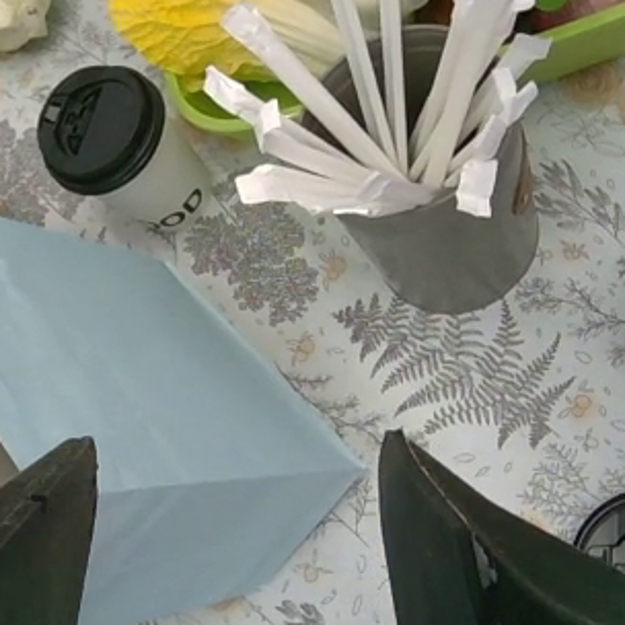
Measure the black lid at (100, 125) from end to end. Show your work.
True size ≈ 8.6 cm
Edges: (59, 181), (139, 74)
Apparent size = √((139 − 59)² + (181 − 74)²) = 134 px
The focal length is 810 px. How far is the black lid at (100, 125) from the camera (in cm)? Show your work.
Distance = focal length × true size / apparent size = 810 × 8.6 / 134 = 52.0 cm
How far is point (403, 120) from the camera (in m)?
0.433
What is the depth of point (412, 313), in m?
0.527
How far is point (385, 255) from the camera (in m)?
0.449
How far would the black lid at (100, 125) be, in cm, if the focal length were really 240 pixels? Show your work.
Distance = focal length × true size / apparent size = 240 × 8.6 / 134 = 15.4 cm
